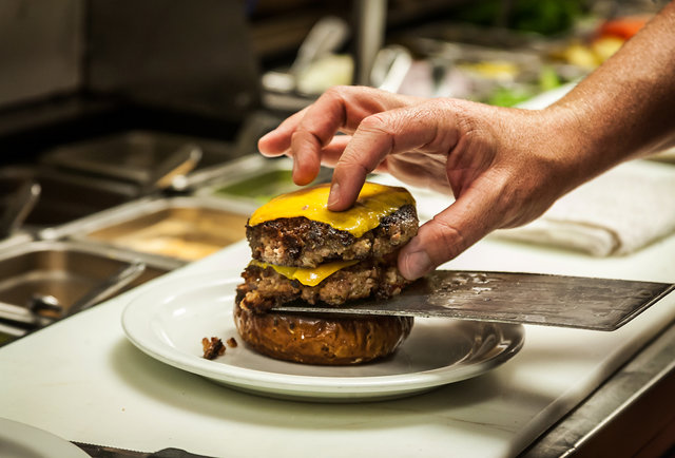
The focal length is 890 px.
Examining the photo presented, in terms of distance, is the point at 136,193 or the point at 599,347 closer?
the point at 599,347

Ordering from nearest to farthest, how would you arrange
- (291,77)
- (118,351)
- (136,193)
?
(118,351) < (136,193) < (291,77)

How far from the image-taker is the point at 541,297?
1.27 m

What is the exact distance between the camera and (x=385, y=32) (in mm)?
5738

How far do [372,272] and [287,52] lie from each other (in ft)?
13.3

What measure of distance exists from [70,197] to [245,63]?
1.23 meters

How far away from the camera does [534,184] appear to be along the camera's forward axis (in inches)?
58.3

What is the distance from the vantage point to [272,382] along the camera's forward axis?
115cm

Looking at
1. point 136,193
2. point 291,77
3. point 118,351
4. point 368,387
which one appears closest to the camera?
point 368,387

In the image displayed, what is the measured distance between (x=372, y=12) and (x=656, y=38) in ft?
5.71

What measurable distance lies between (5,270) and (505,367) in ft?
4.25

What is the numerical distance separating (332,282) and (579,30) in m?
4.97

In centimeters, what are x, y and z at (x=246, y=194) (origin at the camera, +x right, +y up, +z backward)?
(-27, 10, -265)

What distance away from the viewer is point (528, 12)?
585 centimetres

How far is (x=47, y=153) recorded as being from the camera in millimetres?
3109

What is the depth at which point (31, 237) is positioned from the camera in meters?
2.19

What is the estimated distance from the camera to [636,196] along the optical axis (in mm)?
2096

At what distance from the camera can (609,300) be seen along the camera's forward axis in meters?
1.24

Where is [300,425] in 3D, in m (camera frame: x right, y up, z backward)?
(-0.05, -0.26, -1.18)

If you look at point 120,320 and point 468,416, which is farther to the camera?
point 120,320

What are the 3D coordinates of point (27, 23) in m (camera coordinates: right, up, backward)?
(-1.06, 0.70, -3.05)

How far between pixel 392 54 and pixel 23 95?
4.45 feet

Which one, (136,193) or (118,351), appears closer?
(118,351)
